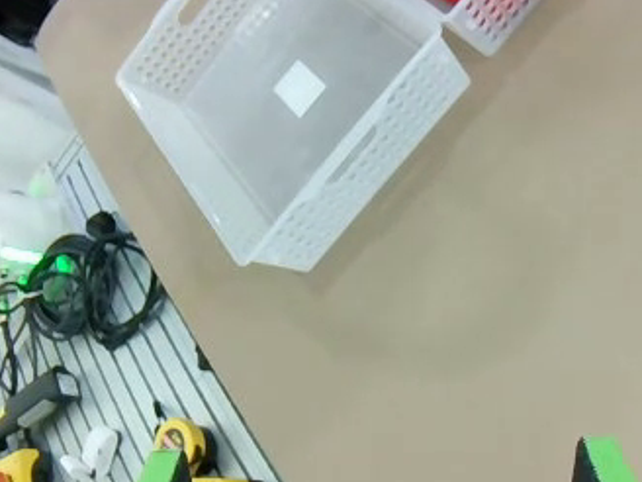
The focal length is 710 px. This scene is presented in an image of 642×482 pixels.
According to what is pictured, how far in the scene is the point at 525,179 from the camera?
0.46 metres

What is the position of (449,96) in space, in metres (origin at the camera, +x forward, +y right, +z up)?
(0.500, 0.091, 0.104)

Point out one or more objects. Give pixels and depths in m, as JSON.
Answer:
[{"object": "baskets", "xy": [355, 175], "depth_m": 0.498}, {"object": "slatted panel", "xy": [118, 422], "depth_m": 0.846}]

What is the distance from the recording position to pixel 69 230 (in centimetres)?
100.5

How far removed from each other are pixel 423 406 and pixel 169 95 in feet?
1.33

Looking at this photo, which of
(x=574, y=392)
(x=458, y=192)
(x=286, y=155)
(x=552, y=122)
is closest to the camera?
(x=574, y=392)

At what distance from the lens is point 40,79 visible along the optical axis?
7.469ft

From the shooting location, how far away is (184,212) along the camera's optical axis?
0.66 m

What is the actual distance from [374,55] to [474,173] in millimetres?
147

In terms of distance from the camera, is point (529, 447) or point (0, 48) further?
point (0, 48)

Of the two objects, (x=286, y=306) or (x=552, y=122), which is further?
(x=286, y=306)

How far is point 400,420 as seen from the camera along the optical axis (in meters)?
0.47

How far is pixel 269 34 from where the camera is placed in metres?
0.66

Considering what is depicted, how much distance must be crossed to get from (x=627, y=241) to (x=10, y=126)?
6.419 ft

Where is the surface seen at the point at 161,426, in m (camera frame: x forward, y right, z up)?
(0.741, -0.174, -0.198)

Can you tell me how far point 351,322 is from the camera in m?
0.52

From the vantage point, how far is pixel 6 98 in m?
1.93

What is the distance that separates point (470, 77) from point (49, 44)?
2.238ft
